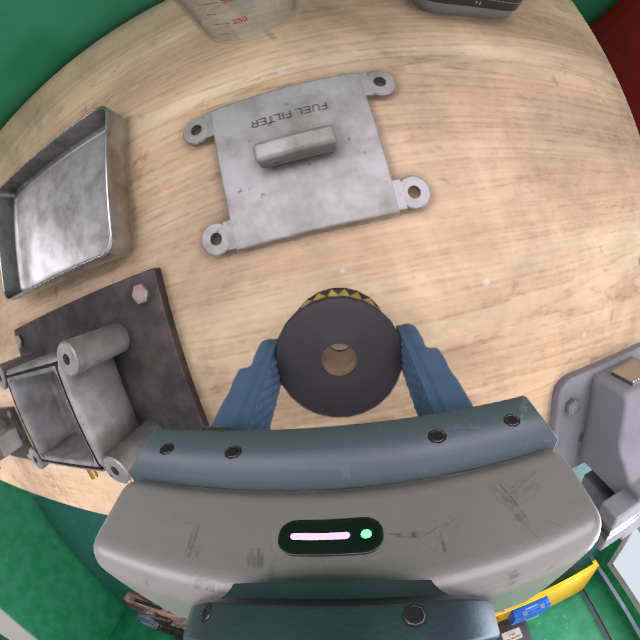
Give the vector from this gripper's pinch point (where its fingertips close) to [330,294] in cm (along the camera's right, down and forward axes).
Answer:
(-0.5, -2.9, -0.4)

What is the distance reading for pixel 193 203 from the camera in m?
0.225

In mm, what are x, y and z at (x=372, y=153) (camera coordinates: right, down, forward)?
(39, -125, 201)

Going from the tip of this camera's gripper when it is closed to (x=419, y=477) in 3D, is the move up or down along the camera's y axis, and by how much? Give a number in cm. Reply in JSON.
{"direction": "down", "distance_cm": 1.8}

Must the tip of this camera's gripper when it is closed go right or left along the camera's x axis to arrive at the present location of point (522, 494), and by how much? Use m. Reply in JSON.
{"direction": "right", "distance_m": 0.029}

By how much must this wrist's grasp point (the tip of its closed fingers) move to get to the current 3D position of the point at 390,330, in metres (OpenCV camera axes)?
(0.023, -0.010, -0.021)

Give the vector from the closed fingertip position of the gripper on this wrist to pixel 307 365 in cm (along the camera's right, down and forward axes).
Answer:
(-1.6, 0.7, -1.5)

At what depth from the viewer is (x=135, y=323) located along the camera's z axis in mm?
237

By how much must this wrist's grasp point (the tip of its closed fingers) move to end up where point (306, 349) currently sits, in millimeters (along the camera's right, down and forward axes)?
(-17, -1, -17)

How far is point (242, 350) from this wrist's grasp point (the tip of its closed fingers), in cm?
11.3

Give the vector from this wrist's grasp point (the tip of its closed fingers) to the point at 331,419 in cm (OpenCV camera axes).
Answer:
(0.0, 7.1, 9.0)

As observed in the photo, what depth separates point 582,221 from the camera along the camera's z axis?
0.200 metres

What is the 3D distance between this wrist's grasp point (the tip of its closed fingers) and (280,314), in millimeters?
88

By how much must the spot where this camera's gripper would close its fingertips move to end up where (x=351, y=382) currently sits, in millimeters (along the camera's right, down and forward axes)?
(5, 16, -15)

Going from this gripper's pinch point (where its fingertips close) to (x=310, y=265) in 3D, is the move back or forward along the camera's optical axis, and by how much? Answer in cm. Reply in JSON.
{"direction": "forward", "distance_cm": 6.6}

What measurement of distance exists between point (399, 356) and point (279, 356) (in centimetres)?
5.9

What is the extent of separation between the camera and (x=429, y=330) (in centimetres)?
23.2

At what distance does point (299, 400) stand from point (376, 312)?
0.059 m

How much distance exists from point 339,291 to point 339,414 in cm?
7.5

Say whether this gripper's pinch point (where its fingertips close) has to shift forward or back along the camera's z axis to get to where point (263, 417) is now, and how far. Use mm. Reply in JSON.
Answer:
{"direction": "back", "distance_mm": 45}
